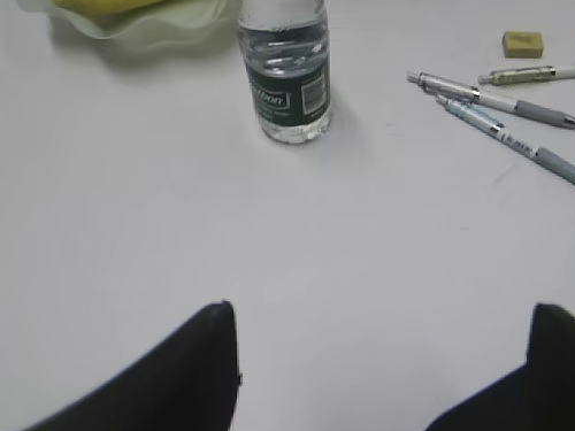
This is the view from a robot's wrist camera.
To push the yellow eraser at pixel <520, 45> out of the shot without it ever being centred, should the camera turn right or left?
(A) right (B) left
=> B
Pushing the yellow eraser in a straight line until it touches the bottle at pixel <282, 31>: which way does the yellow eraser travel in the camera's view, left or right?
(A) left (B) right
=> A
